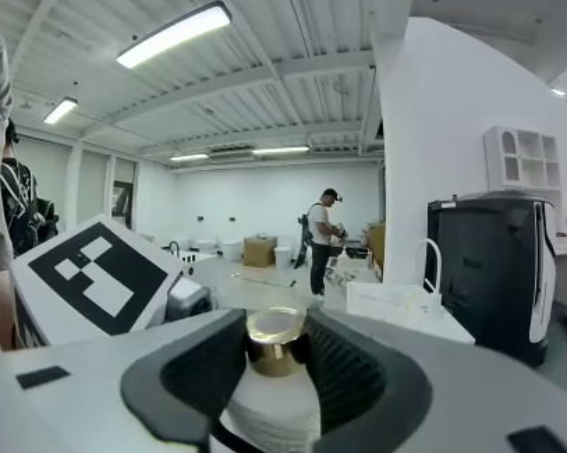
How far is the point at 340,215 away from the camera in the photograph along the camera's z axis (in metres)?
4.375

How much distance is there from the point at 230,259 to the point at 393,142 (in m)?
4.291

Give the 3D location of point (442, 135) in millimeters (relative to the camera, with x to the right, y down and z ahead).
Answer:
(1329, -724, 1426)

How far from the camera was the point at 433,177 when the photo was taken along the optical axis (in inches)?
48.53

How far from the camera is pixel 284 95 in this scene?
2.271 meters

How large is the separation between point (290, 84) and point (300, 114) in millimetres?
821

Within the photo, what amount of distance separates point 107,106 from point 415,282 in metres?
4.390

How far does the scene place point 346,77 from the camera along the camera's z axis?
2.041 metres

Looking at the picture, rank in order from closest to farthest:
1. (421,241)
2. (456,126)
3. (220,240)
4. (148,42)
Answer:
(421,241), (148,42), (456,126), (220,240)

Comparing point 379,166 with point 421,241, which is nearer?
point 421,241

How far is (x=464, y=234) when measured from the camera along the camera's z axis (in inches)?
35.68

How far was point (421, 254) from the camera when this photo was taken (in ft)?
4.035

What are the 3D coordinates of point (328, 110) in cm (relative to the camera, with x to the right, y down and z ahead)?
(68.7, -173.1, 287.0)

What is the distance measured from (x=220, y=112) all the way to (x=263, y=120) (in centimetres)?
74.5

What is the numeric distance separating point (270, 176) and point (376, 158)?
2.271 m

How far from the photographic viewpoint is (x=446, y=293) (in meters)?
1.020

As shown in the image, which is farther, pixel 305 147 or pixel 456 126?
pixel 305 147

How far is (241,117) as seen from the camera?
315.0cm

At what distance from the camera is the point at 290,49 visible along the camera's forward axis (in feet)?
5.426

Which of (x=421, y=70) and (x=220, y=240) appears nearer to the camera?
(x=421, y=70)

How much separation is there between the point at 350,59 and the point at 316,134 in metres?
1.733

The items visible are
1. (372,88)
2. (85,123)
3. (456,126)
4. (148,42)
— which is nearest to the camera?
(148,42)

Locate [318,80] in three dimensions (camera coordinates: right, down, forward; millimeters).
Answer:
(426, -1711, 2131)
